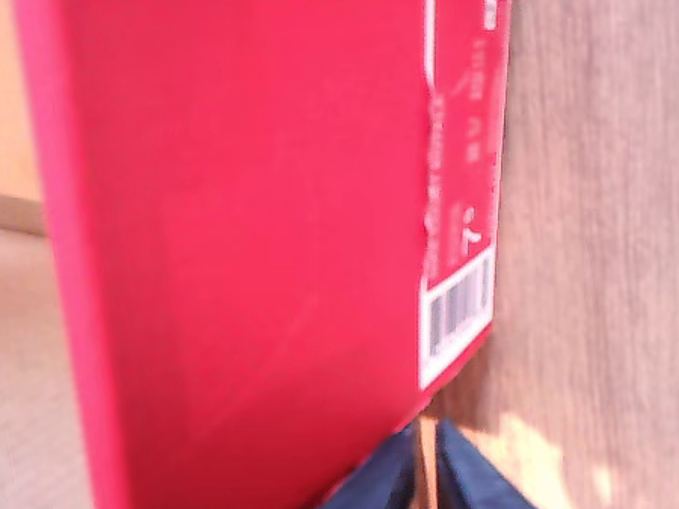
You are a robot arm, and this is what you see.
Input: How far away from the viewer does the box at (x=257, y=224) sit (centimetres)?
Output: 8.6
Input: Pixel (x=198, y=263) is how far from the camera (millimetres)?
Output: 78
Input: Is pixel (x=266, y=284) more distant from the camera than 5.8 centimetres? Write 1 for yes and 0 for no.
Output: 1
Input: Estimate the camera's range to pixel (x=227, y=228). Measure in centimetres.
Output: 8.1
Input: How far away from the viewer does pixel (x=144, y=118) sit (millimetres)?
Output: 69
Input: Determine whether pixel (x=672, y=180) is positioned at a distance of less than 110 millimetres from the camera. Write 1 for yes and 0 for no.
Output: 0
